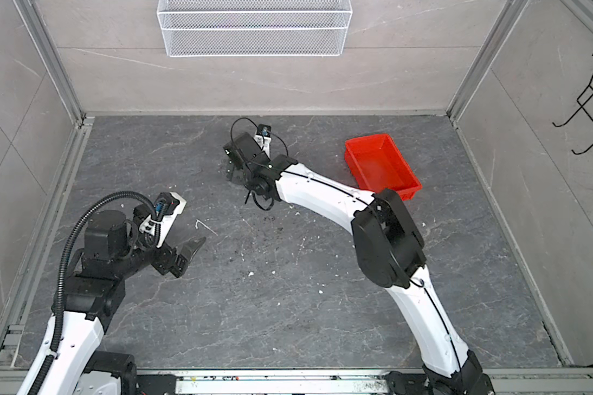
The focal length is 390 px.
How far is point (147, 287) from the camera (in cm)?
89.1
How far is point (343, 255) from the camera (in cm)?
93.8
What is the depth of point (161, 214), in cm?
64.6
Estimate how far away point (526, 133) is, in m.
0.978
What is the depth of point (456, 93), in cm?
122.5
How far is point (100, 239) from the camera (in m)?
0.581
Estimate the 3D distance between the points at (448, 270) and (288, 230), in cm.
38.2
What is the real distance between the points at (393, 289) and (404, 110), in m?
0.808
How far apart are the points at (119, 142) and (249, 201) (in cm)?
43.3
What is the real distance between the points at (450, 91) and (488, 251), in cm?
50.8
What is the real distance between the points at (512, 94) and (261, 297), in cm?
83.4
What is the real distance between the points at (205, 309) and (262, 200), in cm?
30.7
